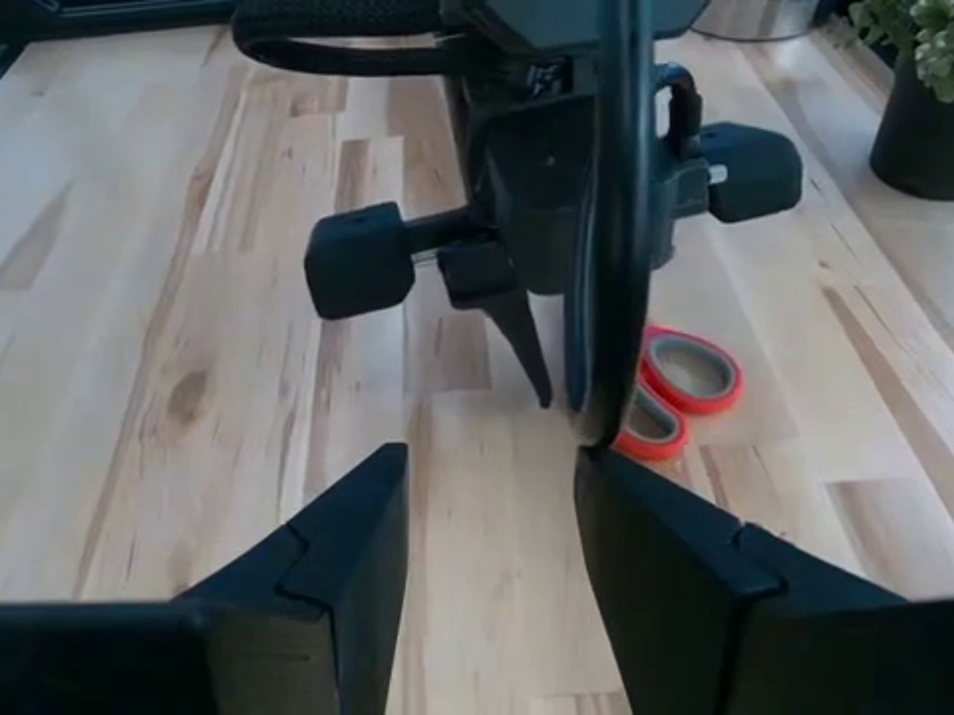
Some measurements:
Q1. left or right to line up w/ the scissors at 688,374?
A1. The answer is right.

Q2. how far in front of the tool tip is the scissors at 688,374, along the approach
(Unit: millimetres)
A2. Close to 190 millimetres.

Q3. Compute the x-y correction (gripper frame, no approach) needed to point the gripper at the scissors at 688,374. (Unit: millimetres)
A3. Shift 108 millimetres to the right and 60 millimetres down.

